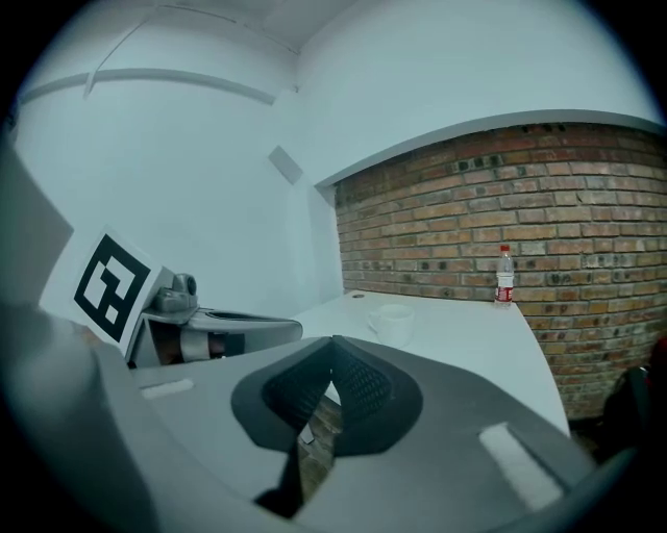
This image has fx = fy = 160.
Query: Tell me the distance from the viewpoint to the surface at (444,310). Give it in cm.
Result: 50.5
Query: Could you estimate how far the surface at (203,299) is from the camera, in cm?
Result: 58.5
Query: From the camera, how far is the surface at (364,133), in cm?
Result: 59.7
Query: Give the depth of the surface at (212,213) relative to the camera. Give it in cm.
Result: 61.6
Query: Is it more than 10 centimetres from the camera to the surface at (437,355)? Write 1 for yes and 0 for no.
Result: 1
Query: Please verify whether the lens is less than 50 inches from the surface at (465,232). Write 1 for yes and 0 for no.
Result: 1
